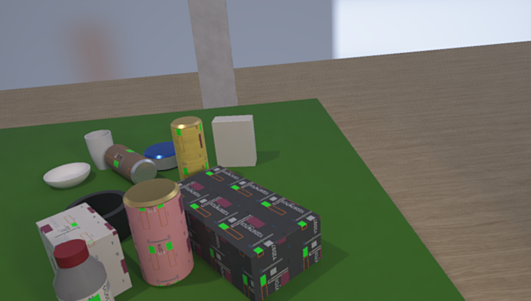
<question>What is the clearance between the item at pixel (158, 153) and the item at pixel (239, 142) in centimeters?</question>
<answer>Roughly 8 cm.</answer>
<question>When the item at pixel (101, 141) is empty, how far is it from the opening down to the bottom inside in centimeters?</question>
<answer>Roughly 7 cm.</answer>
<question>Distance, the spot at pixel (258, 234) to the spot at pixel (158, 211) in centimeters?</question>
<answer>Roughly 12 cm.</answer>
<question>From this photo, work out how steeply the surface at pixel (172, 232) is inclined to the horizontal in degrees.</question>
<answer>Roughly 90°.</answer>
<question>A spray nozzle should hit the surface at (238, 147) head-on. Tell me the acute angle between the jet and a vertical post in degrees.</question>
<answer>Roughly 90°.</answer>
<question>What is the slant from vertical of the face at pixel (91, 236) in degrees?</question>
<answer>Roughly 90°.</answer>
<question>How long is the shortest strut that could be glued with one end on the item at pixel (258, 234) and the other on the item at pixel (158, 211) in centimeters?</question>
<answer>Roughly 1 cm.</answer>
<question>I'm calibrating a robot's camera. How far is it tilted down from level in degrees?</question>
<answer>Roughly 23°.</answer>
